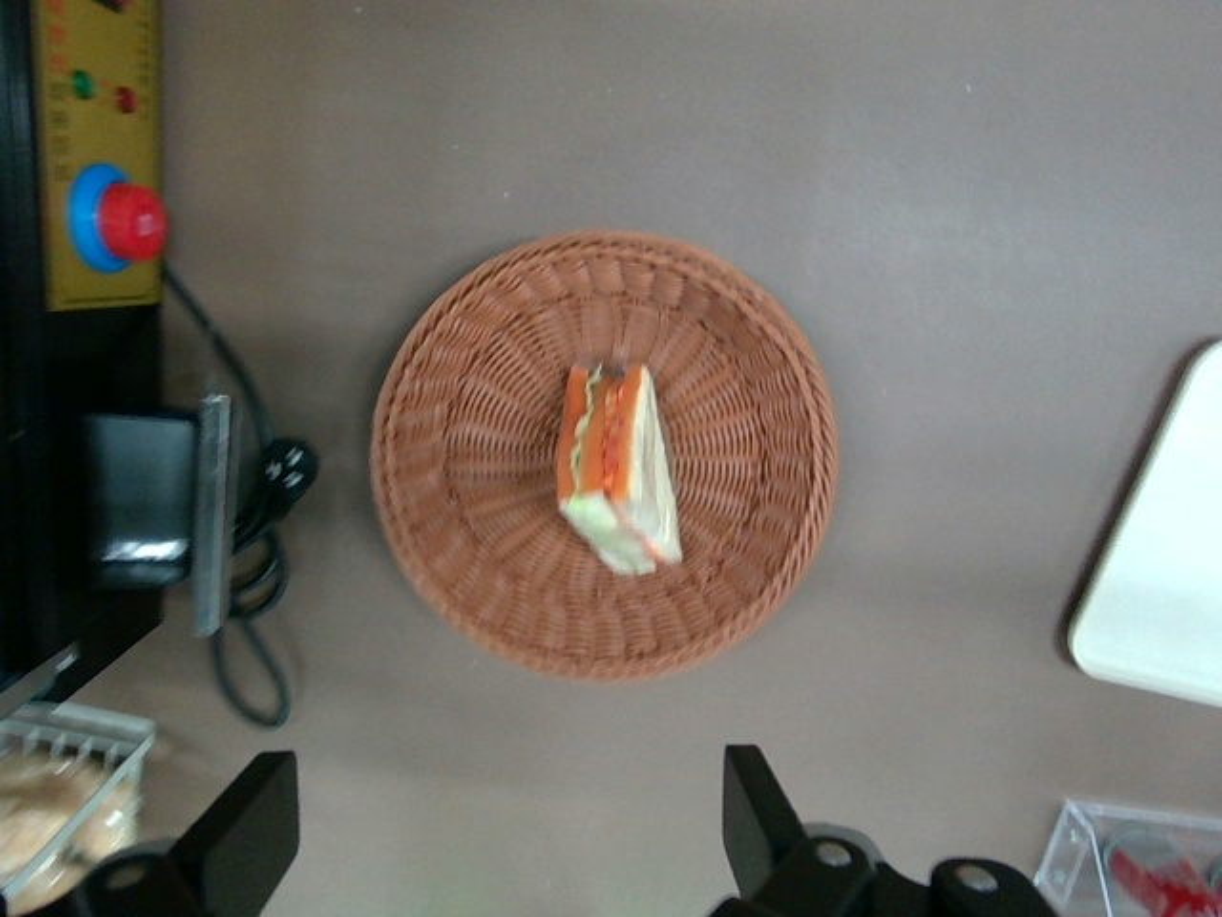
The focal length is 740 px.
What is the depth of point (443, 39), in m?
0.451
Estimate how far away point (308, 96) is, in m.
0.457
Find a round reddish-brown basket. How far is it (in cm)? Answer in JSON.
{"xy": [482, 539], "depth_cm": 52.0}
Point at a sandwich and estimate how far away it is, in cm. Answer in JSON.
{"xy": [613, 472], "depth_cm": 39.9}
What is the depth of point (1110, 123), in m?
0.472
